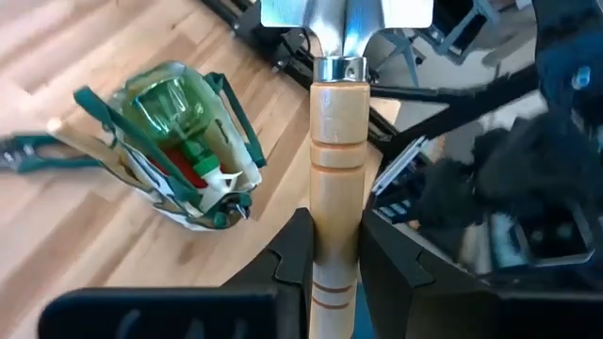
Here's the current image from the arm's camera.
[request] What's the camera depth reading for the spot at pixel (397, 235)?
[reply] 81 mm.
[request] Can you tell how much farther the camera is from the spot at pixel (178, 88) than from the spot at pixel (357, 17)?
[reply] 262 mm.
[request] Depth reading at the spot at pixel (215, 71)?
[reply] 552 mm.
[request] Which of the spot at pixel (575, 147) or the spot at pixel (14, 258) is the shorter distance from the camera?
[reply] The spot at pixel (575, 147).
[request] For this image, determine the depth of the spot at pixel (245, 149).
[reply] 382 mm.
